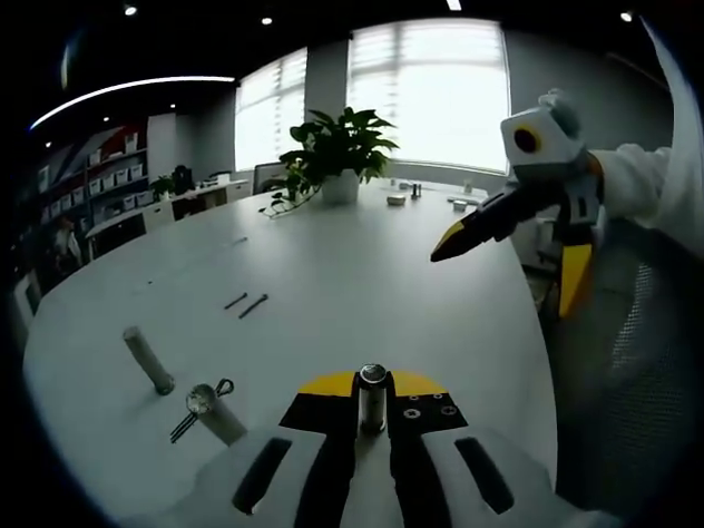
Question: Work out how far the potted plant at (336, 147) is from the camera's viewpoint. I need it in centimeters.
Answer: 72.3

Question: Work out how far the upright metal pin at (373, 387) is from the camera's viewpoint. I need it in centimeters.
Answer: 10.8

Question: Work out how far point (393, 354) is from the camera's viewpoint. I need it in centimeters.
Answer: 20.0

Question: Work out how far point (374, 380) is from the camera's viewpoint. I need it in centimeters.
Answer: 10.9

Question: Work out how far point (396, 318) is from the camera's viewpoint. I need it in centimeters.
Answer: 24.9

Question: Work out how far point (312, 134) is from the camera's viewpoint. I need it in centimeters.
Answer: 74.0

